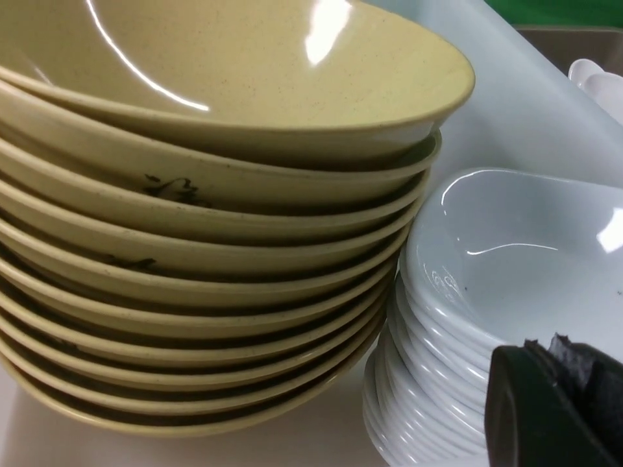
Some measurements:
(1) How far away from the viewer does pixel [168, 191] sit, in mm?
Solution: 190 millimeters
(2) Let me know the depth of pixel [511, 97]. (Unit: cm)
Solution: 44.5 centimeters
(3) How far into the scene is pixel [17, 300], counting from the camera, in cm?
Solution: 22.3 centimeters
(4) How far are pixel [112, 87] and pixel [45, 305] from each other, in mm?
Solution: 146 millimeters
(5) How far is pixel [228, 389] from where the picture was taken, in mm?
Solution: 245 millimeters
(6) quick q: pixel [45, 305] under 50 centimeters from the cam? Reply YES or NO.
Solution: YES
